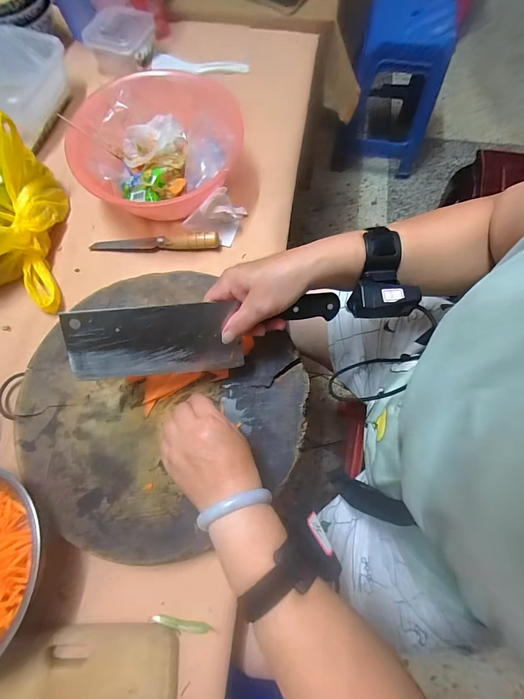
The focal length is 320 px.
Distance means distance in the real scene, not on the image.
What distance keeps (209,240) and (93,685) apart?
1.839 feet

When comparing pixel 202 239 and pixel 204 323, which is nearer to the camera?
pixel 204 323

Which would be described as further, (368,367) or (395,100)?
(395,100)

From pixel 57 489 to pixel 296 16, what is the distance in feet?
3.089

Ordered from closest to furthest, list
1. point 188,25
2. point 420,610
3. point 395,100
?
point 420,610
point 188,25
point 395,100

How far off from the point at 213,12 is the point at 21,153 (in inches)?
20.06

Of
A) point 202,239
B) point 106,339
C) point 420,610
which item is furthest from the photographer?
point 202,239

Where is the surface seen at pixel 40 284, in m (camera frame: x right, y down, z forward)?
(-0.328, -0.096, 0.480)

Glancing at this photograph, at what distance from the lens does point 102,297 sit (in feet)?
1.475

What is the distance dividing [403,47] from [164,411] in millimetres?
1364

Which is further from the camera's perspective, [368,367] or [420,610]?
[368,367]

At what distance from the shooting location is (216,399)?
1.349ft

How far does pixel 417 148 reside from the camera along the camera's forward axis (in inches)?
57.50

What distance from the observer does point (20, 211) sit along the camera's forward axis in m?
0.469

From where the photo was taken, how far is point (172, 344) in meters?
0.354

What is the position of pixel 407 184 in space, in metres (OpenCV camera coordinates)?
(0.653, -0.742, 1.458)

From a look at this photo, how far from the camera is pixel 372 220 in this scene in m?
1.412

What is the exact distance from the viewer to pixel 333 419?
1.134 m

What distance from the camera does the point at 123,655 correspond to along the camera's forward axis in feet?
1.180

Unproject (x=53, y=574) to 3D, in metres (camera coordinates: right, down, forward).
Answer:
(-0.251, 0.269, 0.389)

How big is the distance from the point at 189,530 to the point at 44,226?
19.01 inches

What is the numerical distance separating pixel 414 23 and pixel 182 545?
1570 millimetres

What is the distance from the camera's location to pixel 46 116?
556 mm
